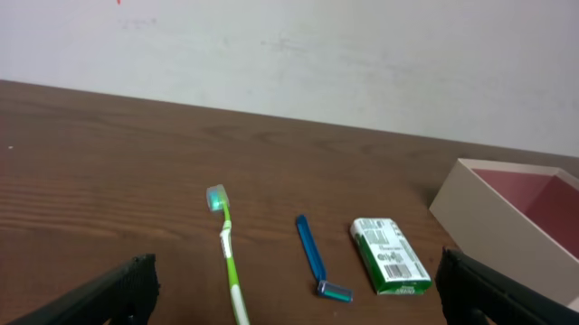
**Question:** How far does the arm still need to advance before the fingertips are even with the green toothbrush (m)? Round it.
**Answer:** 0.22 meters.

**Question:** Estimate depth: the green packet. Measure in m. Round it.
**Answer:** 0.29 meters.

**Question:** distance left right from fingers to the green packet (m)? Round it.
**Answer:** Right: 0.11 meters.

